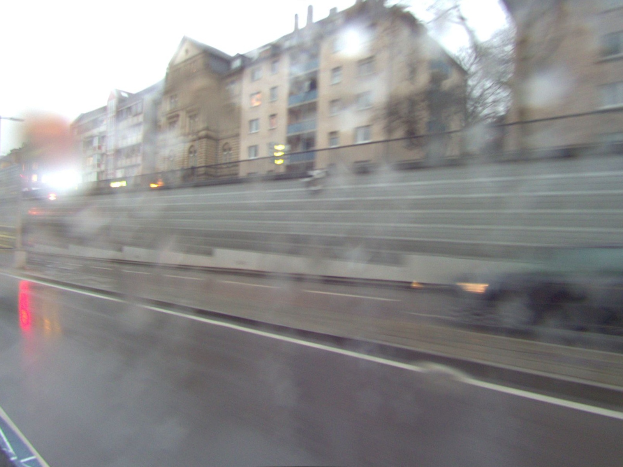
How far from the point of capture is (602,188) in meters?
10.8

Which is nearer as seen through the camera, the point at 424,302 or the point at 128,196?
the point at 424,302

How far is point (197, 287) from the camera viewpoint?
23316 mm

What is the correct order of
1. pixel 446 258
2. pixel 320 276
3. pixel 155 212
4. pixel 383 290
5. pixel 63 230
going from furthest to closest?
1. pixel 63 230
2. pixel 155 212
3. pixel 320 276
4. pixel 383 290
5. pixel 446 258

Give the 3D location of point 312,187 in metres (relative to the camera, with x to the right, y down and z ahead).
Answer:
(0.04, -2.01, 17.56)

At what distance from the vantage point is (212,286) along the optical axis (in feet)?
73.1

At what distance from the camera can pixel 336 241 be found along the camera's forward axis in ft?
54.7

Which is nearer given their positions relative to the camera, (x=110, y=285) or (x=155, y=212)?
(x=110, y=285)

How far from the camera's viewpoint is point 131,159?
191ft

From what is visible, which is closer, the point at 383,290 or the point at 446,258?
the point at 446,258

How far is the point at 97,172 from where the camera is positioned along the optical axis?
66103 millimetres

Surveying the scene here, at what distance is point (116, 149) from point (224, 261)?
49.7 meters

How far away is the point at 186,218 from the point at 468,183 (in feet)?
56.9

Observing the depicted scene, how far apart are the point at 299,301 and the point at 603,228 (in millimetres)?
11421

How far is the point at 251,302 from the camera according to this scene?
1984cm

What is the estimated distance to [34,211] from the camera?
45.9 meters

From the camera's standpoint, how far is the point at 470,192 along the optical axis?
13.1 metres

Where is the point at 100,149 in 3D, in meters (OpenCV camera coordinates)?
(-36.42, -14.12, 66.25)

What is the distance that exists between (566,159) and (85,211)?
3692 cm

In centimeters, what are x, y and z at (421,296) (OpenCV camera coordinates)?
(394, 219, 1400)

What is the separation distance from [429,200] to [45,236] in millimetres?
44307

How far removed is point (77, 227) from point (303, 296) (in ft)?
95.8

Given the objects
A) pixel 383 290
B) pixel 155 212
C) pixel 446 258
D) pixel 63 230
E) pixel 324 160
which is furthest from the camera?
pixel 63 230
